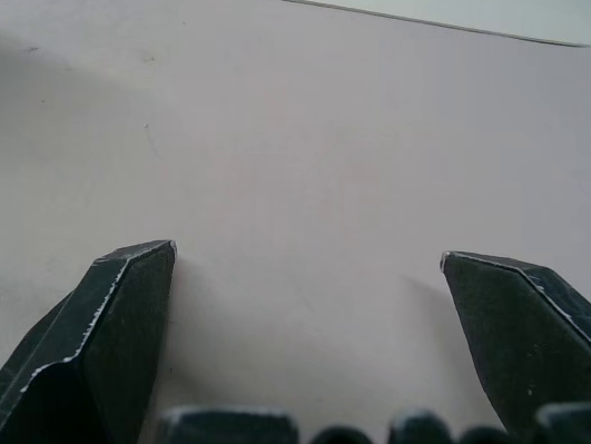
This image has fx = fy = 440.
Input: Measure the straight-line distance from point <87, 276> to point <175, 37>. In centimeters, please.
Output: ~13.3 cm
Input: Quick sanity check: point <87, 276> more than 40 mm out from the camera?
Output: yes
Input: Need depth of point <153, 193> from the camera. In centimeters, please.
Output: ~11.9 cm
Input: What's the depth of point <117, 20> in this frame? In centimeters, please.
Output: ~17.3 cm
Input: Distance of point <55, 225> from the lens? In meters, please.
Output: ~0.106 m
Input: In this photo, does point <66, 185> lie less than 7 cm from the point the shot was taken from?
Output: no
